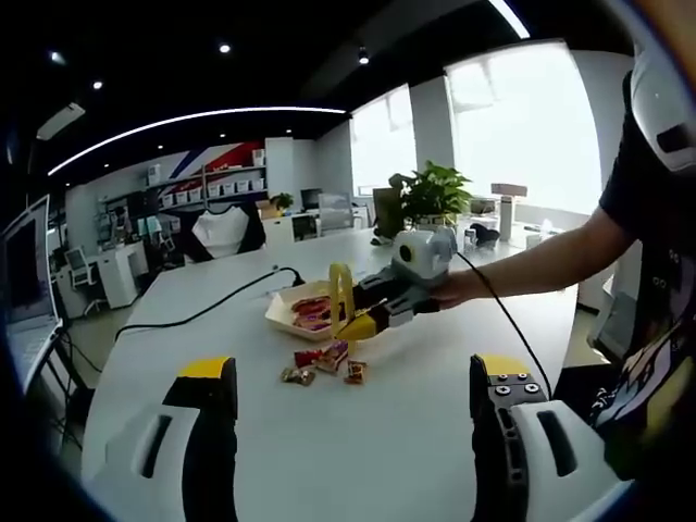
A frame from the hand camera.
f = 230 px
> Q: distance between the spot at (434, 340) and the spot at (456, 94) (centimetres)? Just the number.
288.6
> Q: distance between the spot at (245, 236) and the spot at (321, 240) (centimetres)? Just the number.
40.7
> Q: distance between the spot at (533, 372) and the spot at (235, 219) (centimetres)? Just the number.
129.0
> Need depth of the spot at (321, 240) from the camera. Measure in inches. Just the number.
45.6
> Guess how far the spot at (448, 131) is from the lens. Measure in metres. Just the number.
2.254
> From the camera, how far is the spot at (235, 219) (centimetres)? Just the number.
108.4
